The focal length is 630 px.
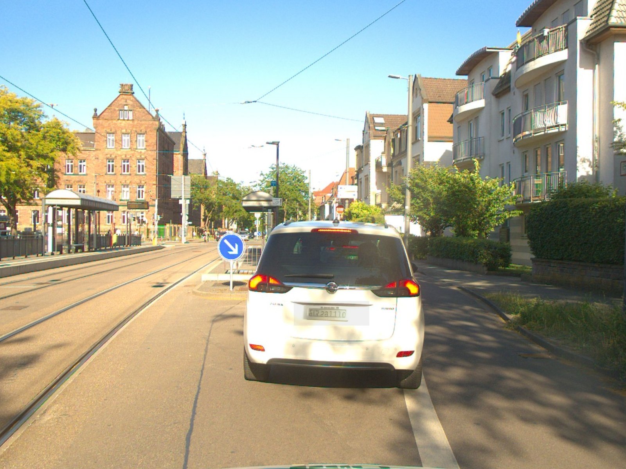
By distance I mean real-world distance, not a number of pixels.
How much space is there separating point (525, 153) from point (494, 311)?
19.0 m

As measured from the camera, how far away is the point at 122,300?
14.0m

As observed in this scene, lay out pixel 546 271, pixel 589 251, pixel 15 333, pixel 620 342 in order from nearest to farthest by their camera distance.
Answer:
1. pixel 620 342
2. pixel 15 333
3. pixel 589 251
4. pixel 546 271

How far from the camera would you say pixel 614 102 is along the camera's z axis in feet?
78.1

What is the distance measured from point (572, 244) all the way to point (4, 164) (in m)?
45.8

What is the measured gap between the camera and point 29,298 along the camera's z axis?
14484 millimetres

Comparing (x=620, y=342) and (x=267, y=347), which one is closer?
(x=267, y=347)

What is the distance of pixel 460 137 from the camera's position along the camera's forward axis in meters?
39.8

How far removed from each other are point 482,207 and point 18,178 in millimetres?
39075

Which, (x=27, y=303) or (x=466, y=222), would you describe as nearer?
(x=27, y=303)

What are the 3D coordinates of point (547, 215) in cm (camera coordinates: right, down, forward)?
(669, -53, 1807)

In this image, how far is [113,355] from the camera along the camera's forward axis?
25.9ft

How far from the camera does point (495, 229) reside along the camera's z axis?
28848mm

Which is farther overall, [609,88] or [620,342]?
[609,88]

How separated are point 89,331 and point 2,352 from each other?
69.5 inches

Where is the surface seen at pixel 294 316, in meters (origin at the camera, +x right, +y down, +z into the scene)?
(-0.17, 0.73, 5.87)

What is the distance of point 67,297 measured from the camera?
48.2 feet

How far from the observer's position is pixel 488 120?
115ft

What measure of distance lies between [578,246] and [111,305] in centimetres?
1170

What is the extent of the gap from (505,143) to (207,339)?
28.1m

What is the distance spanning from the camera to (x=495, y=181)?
93.8 feet

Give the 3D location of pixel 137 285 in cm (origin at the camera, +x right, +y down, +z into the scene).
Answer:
(-498, 137, 1786)

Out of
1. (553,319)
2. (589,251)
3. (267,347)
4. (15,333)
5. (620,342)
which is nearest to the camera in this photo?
(267,347)
